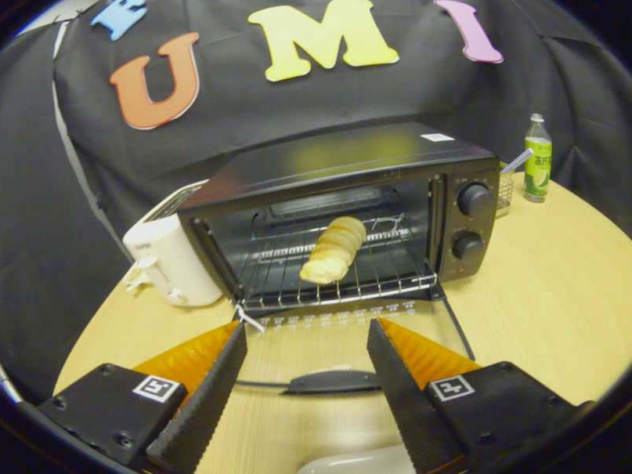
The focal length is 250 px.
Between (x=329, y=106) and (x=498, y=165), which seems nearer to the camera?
(x=498, y=165)

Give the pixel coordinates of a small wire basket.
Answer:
(504, 189)

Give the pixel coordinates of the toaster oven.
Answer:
(349, 199)

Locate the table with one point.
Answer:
(553,309)

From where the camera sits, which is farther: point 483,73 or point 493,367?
point 483,73

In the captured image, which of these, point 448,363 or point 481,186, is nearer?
point 448,363

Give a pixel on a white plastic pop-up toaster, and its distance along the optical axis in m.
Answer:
[169,258], 0.284 m

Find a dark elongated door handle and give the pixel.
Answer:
[334,381]

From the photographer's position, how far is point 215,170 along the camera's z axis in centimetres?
58.4

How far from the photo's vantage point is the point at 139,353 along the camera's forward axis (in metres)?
0.267

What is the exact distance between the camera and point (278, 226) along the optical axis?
41.8 centimetres

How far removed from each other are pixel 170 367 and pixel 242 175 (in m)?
0.234

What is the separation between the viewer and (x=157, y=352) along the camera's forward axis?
0.270 metres

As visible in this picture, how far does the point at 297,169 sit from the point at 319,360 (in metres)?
0.229

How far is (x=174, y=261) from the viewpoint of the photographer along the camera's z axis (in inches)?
11.34

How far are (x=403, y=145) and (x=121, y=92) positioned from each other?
77.2 centimetres

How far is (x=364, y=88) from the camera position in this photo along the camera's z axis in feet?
1.630

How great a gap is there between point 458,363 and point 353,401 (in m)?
0.159

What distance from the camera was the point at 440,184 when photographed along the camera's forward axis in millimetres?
205

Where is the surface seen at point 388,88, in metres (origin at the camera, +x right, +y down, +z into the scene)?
(0.182, -0.411, 0.493)

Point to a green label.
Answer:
(537,160)

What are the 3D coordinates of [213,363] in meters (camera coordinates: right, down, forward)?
(-0.046, 0.067, 0.094)

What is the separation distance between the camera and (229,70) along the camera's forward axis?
1.506 ft
